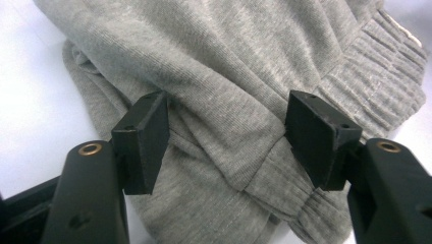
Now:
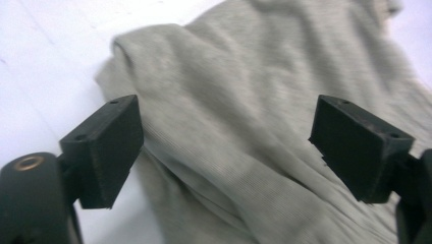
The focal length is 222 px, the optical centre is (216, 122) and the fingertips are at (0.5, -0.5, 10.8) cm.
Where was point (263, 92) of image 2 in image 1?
[224, 17]
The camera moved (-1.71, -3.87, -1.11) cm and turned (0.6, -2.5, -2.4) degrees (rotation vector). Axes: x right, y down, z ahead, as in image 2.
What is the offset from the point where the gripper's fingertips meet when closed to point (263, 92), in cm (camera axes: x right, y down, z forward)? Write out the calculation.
Same point in image 1: (224, 17)
Lens distortion: small
Corrected for the turn = (224, 17) rotated by (-0.6, 2.5, 2.4) degrees = (238, 20)
Disparity in y = 20 - 92 = -72 px
Pixels from centre = 20 - 122 = -102 px
Depth = (focal length * move down - pixels from centre * move ahead) / disparity = (222 * (-3.87) - (-102) * (-1.11)) / (-72) = (-859.14 - 113.22) / (-72) = -972.36 / (-72) = 13.5 cm
Right of the camera = (x - centre x) * depth / focal length = (263 - 216) * 13.5 / 222 = 2.9 cm
Down from the camera = (y - centre y) * depth / focal length = (92 - 122) * 13.5 / 222 = -1.8 cm
From the fingertips = (right, down, depth) - fingertips = (2.9, -1.8, 13.5) - (0.5, -0.5, 10.8) = (2.4, -1.3, 2.7) cm
Between the fingers? no
